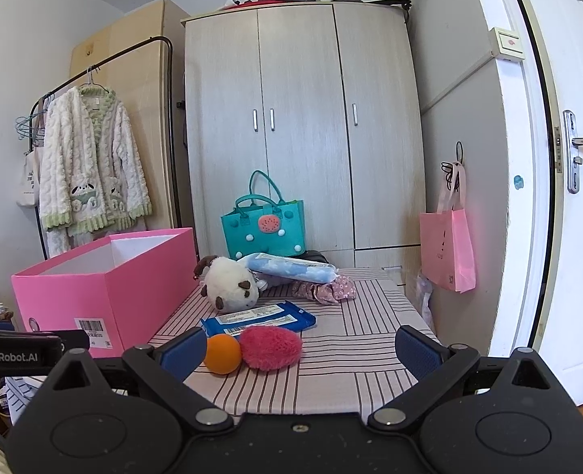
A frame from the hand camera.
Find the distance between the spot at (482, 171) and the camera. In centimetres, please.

It's about 76.8 cm away.

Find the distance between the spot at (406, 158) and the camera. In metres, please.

1.264 m.

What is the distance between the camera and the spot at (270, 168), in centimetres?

The spot at (270, 168) sits about 128.5 cm away.

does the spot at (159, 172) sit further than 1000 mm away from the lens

Yes.

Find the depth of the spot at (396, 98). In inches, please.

It's about 47.8 in away.

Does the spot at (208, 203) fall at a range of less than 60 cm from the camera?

No.

